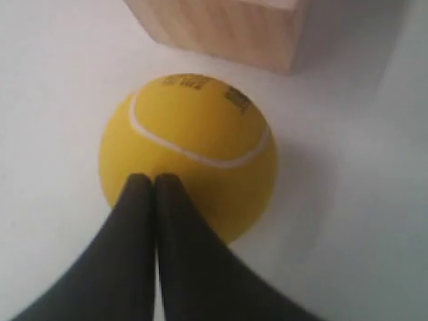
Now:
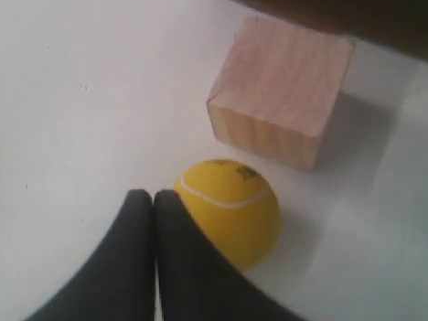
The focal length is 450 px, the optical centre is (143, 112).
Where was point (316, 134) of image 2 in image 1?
[290, 5]
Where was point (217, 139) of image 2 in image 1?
[152, 40]
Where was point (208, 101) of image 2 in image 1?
out of view
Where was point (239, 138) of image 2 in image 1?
[177, 33]
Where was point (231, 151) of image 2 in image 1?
[174, 54]
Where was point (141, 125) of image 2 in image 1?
[44, 32]
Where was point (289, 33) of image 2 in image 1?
out of view
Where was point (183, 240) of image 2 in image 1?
on the gripper
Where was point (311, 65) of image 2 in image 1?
out of view
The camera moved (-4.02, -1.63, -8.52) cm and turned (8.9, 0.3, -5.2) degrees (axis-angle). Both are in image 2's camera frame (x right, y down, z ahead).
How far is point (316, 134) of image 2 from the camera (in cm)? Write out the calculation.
In image 1: (290, 5)
Lens distortion: small
With the camera's turn undone = (290, 5) rotated by (-8.9, -0.3, 5.2) degrees = (290, 90)
Shift in y = 90 - 134 = -44 px
Pixels from centre = 90 - 112 = -22 px
Depth = (focal length * move down - pixels from centre * move ahead) / shift = (450 * (-1.63) - (-22) * (-8.52)) / (-44) = (-733.5 - 187.44) / (-44) = -920.94 / (-44) = 20.9 cm
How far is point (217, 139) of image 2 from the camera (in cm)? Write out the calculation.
In image 1: (152, 40)
Lens distortion: small
With the camera's turn undone = (152, 40) rotated by (-8.9, -0.3, 5.2) degrees = (153, 111)
Shift in x = 153 - 217 = -64 px
Pixels from centre = 153 - 143 = 10 px
Depth = (focal length * move right - pixels from centre * move ahead) / shift = (450 * (-4.02) - 10 * (-8.52)) / (-64) = (-1809 - (-85.2)) / (-64) = -1723.8 / (-64) = 26.9 cm
